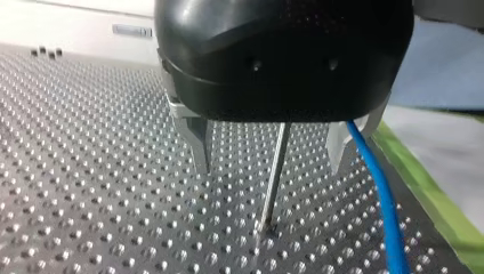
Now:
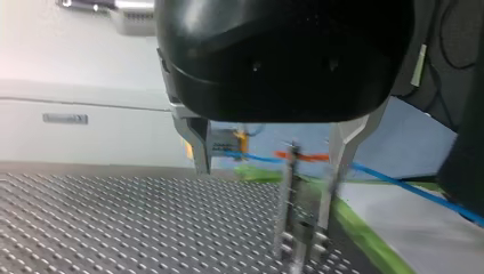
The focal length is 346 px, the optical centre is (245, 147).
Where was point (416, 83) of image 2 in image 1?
out of view
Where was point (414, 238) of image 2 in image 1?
[446, 154]
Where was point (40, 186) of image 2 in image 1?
[105, 73]
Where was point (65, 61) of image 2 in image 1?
out of view
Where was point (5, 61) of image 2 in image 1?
out of view
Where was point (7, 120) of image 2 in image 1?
[82, 29]
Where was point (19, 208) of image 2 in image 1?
[87, 86]
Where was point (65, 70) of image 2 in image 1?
out of view
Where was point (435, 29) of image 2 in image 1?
out of view
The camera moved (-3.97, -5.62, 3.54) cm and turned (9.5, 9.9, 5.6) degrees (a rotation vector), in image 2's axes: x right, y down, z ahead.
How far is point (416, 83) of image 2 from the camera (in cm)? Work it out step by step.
Same point in image 1: out of view, so can't triangulate
Estimated depth ≈ 110.6 cm
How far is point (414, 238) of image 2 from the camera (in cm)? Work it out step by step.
Same point in image 1: (446, 154)
Lens distortion: small
With the camera's turn undone = (446, 154) rotated by (-9.5, -9.9, -5.6) degrees = (377, 194)
Parallax in y = 194 - 238 = -44 px
Pixels from centre = 194 - 147 = 47 px
Depth = (focal length * move down - pixels from centre * move ahead) / parallax = (346 * (-5.62) - 47 * 3.54) / (-44) = (-1944.52 - 166.38) / (-44) = -2110.9 / (-44) = 48.0 cm
